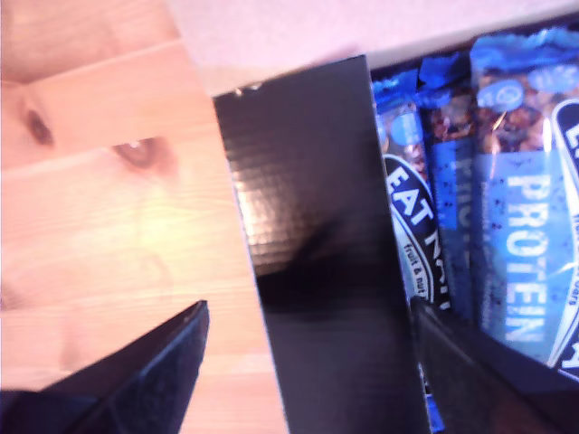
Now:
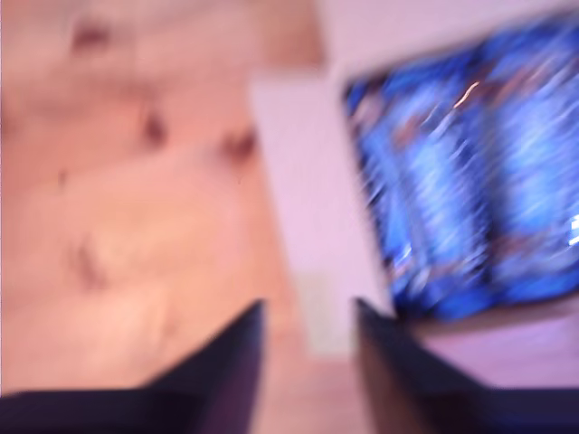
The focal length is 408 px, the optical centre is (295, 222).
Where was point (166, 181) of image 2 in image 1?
[76, 120]
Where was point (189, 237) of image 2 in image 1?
[105, 202]
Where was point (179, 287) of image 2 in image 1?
[95, 263]
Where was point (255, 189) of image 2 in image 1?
[190, 147]
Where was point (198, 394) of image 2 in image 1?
on the gripper
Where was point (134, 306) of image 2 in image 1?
[47, 277]
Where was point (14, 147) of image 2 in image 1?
out of view
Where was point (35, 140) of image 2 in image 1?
out of view
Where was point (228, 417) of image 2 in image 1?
on the gripper
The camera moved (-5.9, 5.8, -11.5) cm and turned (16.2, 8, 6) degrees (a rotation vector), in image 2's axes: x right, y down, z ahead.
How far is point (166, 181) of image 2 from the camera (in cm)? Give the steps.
Match in image 1: (76, 120)
Lens distortion: small
Without the rotation = (76, 120) rotated by (-16.2, -8, -6) degrees = (-2, 262)
Shift in x = -2 - 166 = -168 px
Pixels from centre = -2 - 295 = -297 px
Depth = (focal length · move right - pixels from centre · move ahead) / shift = (408 · (-5.9) - (-297) · (-11.5)) / (-168) = (-2407.2 - 3415.5) / (-168) = -5822.7 / (-168) = 34.7 cm
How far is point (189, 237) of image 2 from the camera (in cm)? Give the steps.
Match in image 1: (105, 202)
Lens distortion: small
Without the rotation = (105, 202) rotated by (-16.2, -8, -6) degrees = (27, 348)
Shift in x = 27 - 189 = -162 px
Pixels from centre = 27 - 295 = -268 px
Depth = (focal length · move right - pixels from centre · move ahead) / shift = (408 · (-5.9) - (-268) · (-11.5)) / (-162) = (-2407.2 - 3082) / (-162) = -5489.2 / (-162) = 33.9 cm
